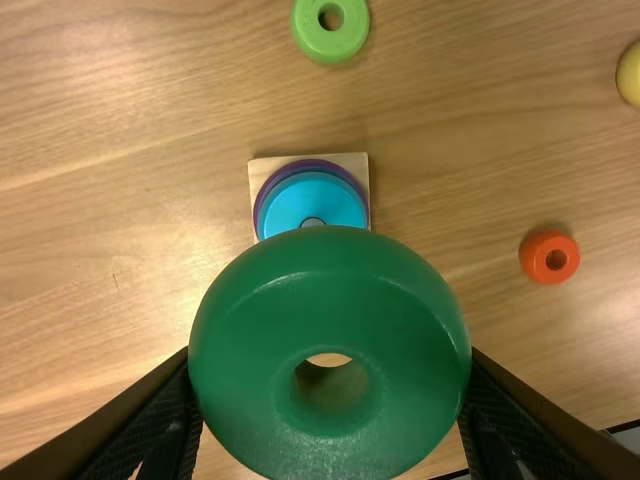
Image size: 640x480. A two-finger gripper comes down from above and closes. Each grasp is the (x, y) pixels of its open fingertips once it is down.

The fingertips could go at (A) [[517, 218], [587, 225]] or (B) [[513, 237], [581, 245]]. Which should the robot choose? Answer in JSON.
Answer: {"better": "B", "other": "slips"}

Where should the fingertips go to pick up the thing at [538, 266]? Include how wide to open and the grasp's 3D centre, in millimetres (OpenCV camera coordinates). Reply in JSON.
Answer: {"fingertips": [[526, 290], [562, 218]], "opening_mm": 64, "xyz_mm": [177, 14, 311]}

